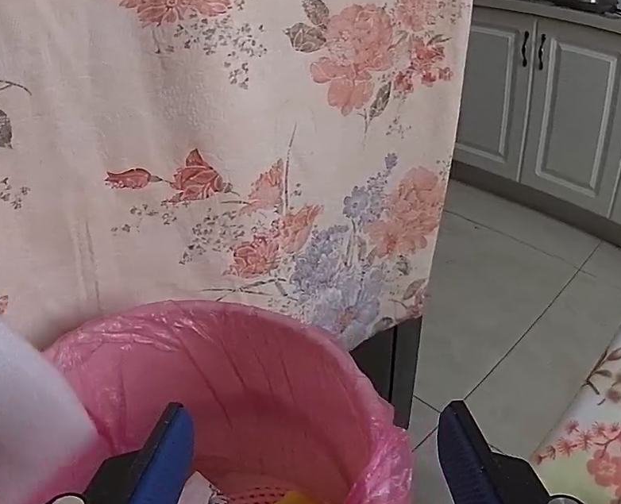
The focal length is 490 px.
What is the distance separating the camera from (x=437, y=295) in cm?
137.9

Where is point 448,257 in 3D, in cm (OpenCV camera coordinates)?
(44.2, 1.4, 153.6)

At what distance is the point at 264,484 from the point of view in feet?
1.16

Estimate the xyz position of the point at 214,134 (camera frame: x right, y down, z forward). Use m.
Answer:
(-0.072, -0.089, 0.358)

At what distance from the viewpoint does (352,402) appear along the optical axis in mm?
255

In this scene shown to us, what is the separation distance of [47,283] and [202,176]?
145 mm

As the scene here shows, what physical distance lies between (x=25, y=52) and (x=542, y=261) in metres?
1.55

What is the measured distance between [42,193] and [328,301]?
329 mm

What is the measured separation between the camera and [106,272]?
1.179ft

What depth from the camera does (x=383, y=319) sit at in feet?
2.09

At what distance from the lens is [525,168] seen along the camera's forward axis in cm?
169.2

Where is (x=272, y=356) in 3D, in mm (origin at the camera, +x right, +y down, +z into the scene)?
(-25, 68, 312)

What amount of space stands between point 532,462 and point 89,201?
13.99 inches

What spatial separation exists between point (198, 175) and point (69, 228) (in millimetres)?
107

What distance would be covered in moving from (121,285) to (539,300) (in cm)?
126.7

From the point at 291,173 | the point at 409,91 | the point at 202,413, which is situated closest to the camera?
the point at 202,413

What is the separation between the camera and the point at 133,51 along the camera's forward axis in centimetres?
30.5

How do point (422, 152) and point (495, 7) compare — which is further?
point (495, 7)

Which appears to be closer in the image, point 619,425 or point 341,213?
point 619,425

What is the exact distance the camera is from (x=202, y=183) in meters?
0.38

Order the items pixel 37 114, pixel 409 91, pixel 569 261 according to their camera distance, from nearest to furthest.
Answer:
pixel 37 114 < pixel 409 91 < pixel 569 261

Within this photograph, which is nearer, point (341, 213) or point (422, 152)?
point (341, 213)

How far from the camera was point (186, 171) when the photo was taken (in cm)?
36.6
